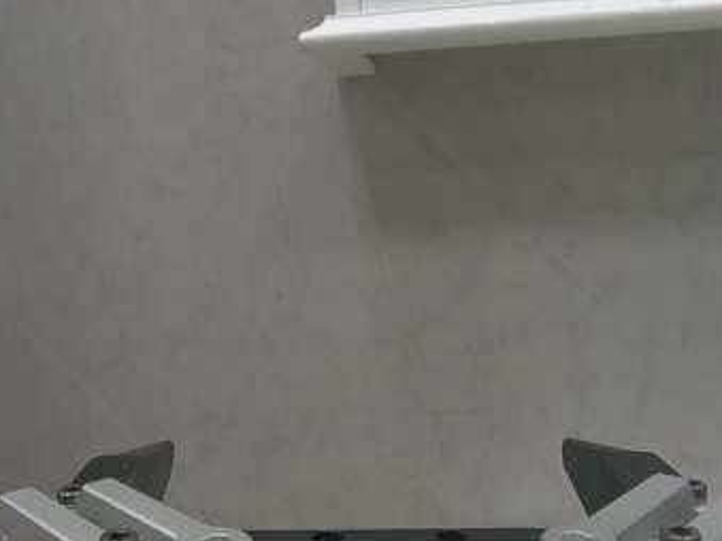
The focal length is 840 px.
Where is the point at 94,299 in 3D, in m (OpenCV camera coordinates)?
(-0.232, 0.025, 0.721)

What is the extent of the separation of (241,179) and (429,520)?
0.320 m

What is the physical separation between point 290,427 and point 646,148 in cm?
35.8

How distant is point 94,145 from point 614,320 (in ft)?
1.476

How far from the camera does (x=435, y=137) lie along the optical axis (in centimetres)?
66.1

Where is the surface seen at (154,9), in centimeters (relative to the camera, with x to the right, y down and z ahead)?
(-17.3, -21.8, 69.1)

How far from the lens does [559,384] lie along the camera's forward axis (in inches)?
25.99

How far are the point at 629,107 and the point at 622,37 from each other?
2.07 inches

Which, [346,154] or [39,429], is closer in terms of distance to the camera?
[346,154]

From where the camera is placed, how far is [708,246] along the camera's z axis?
2.075ft

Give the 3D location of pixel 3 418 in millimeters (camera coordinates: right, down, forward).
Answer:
(-324, 134, 746)

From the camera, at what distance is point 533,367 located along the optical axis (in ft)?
2.174

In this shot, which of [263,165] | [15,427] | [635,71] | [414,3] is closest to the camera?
[414,3]

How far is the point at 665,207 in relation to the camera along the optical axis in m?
0.635

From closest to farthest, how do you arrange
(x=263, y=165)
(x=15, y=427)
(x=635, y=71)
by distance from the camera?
1. (x=635, y=71)
2. (x=263, y=165)
3. (x=15, y=427)

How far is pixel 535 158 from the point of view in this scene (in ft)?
2.129

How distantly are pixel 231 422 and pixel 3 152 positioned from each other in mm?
311

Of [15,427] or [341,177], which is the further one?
[15,427]

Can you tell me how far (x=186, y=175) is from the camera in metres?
0.698

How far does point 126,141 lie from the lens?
0.705m

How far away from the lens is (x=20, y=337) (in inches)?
28.99

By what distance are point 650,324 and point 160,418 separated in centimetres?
40.9

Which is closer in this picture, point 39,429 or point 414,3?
point 414,3
